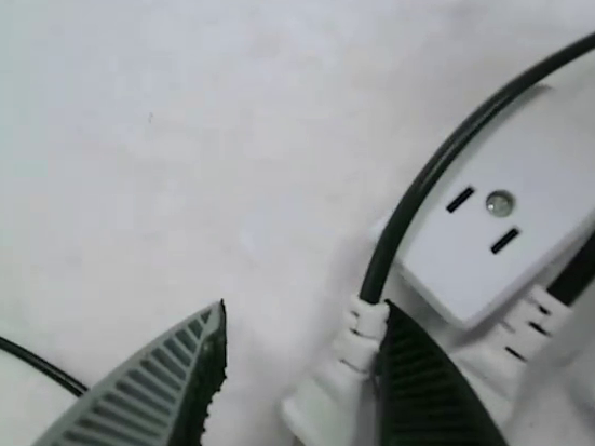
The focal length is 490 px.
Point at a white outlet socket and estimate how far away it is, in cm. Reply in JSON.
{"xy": [537, 153], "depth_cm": 10.6}
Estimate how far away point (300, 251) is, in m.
0.137
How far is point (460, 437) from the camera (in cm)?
8.3
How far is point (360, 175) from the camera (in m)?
0.131
